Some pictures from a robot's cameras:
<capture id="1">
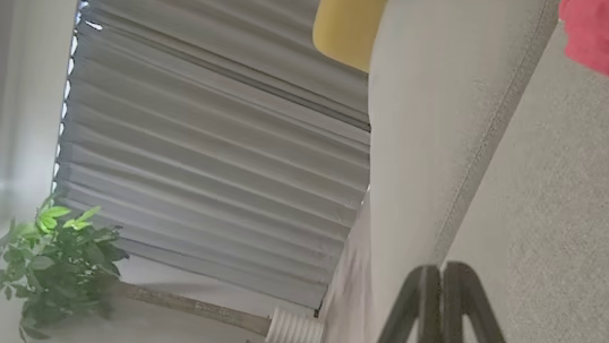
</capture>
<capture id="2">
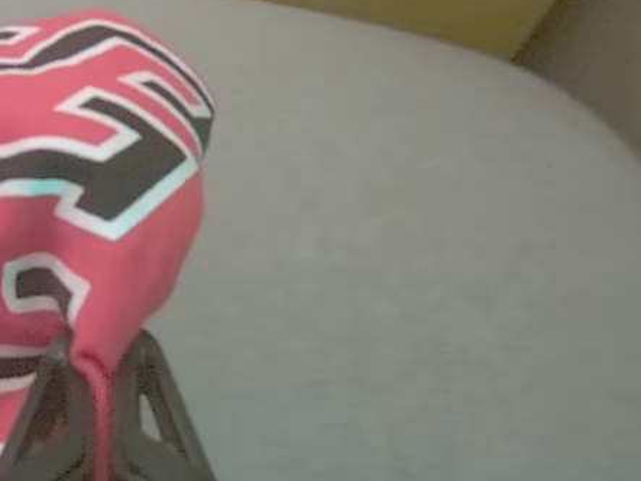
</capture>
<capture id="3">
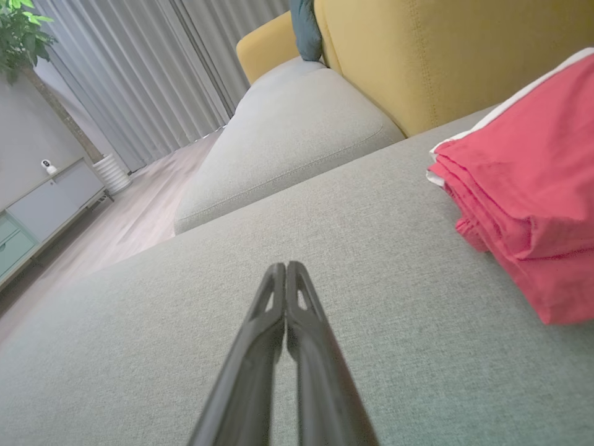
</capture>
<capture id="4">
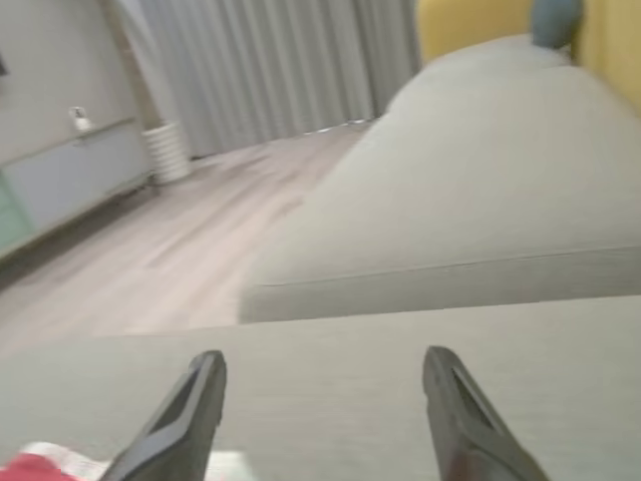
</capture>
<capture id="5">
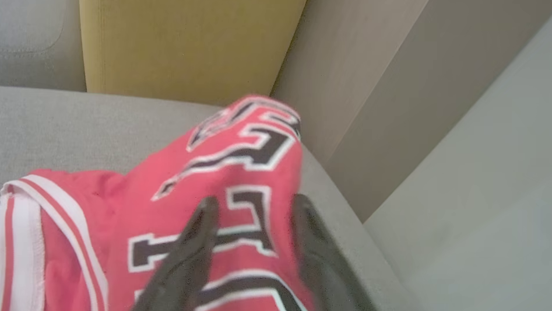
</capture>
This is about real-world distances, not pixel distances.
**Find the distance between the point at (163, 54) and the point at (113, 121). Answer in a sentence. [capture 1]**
Measured point to point, the point at (163, 54) and the point at (113, 121) are 2.0 feet apart.

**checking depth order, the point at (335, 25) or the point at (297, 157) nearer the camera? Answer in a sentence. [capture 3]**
The nearer to the camera, of the point at (335, 25) and the point at (297, 157), is the point at (297, 157).

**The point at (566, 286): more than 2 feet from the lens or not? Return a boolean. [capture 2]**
False

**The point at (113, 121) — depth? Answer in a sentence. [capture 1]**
Relative to the camera, the point at (113, 121) sits at a depth of 14.0 feet.

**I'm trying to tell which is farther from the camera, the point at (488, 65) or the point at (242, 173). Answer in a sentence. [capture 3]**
Between the point at (488, 65) and the point at (242, 173), the one lying at greater depth is the point at (242, 173).

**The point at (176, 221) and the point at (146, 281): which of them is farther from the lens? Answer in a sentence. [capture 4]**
Of the point at (176, 221) and the point at (146, 281), the one with the larger depth is the point at (176, 221).

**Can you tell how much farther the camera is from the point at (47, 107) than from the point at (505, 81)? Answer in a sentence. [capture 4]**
The additional distance from the camera to the point at (47, 107), beyond the point at (505, 81), is 5.5 feet.

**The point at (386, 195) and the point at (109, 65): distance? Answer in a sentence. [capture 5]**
The distance from the point at (386, 195) to the point at (109, 65) is 1.8 feet.

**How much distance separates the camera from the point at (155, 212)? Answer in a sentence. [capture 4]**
In camera coordinates, the point at (155, 212) has a depth of 9.3 feet.

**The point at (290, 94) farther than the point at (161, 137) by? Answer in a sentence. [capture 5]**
How much farther the point at (290, 94) is than the point at (161, 137) from the camera: 0.7 feet.

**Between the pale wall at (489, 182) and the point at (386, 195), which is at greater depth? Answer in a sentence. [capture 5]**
In terms of distance to the camera, between the pale wall at (489, 182) and the point at (386, 195) the larger belongs to the point at (386, 195).

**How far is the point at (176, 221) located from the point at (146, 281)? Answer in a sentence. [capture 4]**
The direct distance between the point at (176, 221) and the point at (146, 281) works out to 2.6 feet.

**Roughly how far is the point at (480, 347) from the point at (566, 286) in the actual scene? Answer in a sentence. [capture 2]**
Taking depth into account, the point at (480, 347) and the point at (566, 286) are 0.2 feet apart.

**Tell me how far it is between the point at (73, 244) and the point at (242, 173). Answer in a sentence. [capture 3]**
A straight line from the point at (73, 244) to the point at (242, 173) would be 7.8 feet long.

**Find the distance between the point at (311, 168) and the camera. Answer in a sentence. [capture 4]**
The camera sees the point at (311, 168) at a depth of 9.1 feet.

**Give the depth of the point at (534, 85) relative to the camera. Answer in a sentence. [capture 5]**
The estimated depth of the point at (534, 85) from the camera is 1.5 feet.

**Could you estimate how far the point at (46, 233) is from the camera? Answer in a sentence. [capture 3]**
In camera coordinates, the point at (46, 233) has a depth of 7.3 feet.

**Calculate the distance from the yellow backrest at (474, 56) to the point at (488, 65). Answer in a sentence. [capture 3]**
The Euclidean distance from the yellow backrest at (474, 56) to the point at (488, 65) measures 0.1 feet.

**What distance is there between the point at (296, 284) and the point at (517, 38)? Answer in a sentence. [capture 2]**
The 3D distance between the point at (296, 284) and the point at (517, 38) comes to 1.2 feet.

